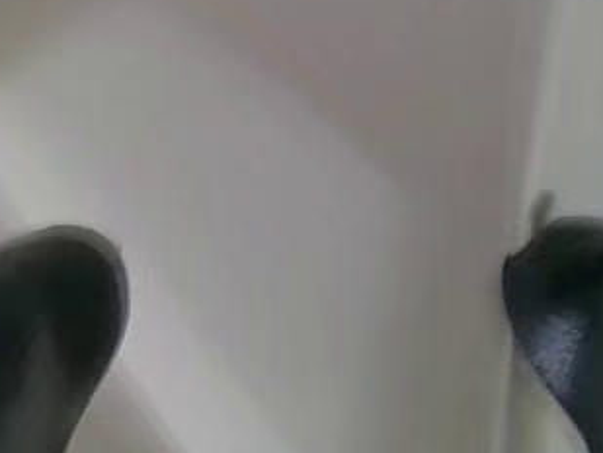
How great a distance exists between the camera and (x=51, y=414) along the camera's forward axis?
0.081 meters

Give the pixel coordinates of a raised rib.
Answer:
(270,143)

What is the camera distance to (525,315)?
0.328 ft

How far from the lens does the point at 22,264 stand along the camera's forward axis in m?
0.081

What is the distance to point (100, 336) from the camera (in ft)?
0.317

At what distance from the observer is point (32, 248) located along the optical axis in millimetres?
87

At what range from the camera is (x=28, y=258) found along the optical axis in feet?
0.273

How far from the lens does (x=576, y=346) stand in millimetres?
90

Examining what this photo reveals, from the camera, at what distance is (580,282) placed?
0.087 m
